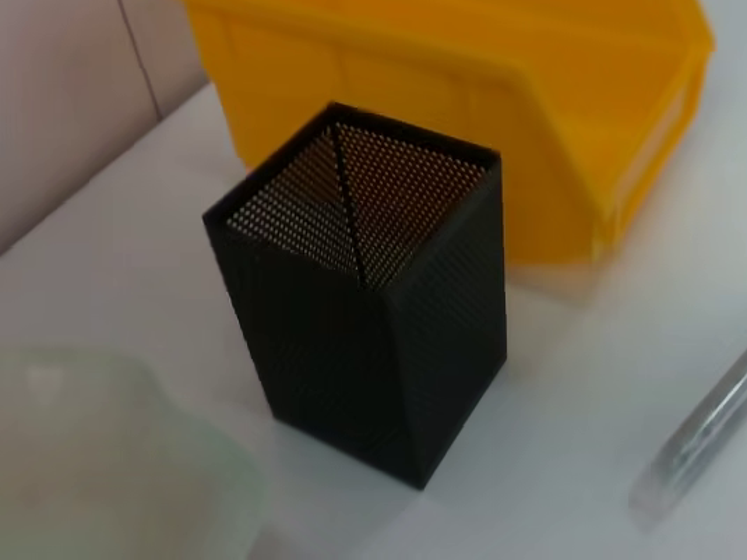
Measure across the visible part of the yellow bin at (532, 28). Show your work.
Real size ~ 23.7 cm
Edge pixels: (196, 37), (696, 101)
Size in the image = sqrt((696 - 196)**2 + (101 - 37)**2) = 504 px
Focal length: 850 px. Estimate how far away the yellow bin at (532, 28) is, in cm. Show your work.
Depth = focal length * real size / size in the image = 850 * 23.7 / 504 = 40.0 cm
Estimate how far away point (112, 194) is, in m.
0.452
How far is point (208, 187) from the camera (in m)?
0.452
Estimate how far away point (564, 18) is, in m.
0.430
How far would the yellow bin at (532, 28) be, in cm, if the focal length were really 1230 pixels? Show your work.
Depth = focal length * real size / size in the image = 1230 * 23.7 / 504 = 57.8 cm
